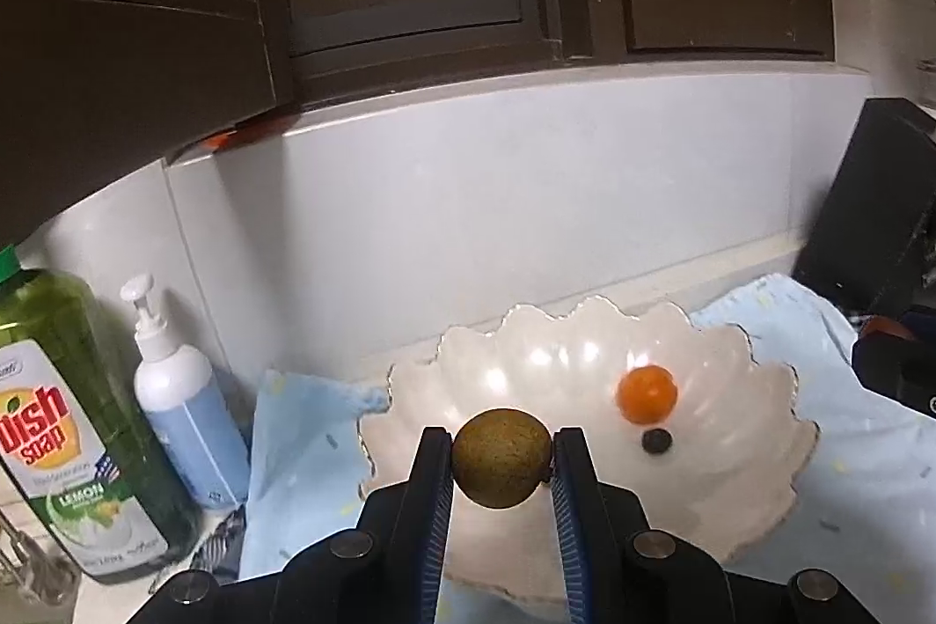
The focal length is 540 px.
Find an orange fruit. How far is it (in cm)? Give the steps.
Position in the image: (647, 394)
Edge pixels: (615, 396), (678, 396)
Size in the image = 678 - 615 = 63 px
Actual size ≈ 4.7 cm
Depth = focal length × actual size / size in the image = 540 × 4.7 / 63 = 40.3 cm
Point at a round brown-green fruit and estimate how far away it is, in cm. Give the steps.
Position in the image: (501, 458)
Edge pixels: (502, 408), (502, 510)
Size in the image = 510 - 408 = 102 px
Actual size ≈ 2.2 cm
Depth = focal length × actual size / size in the image = 540 × 2.2 / 102 = 11.6 cm
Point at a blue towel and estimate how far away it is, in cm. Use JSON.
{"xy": [904, 553], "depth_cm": 24.0}
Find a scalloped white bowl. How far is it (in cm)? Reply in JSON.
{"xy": [764, 473], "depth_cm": 28.7}
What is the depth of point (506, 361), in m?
0.431
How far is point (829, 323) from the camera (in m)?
0.449
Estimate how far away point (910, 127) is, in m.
0.356
